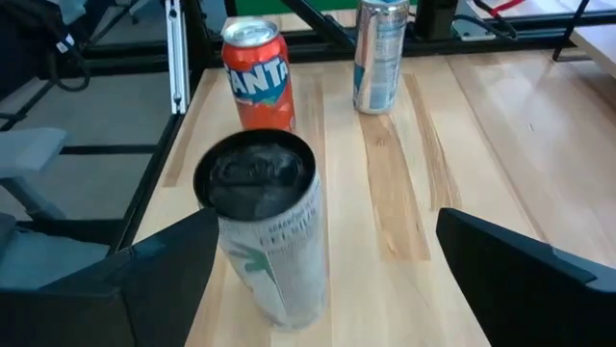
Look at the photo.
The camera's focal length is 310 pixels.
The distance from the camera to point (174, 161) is 365 mm.
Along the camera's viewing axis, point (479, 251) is 85 mm out.
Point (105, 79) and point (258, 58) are 367 mm apart.
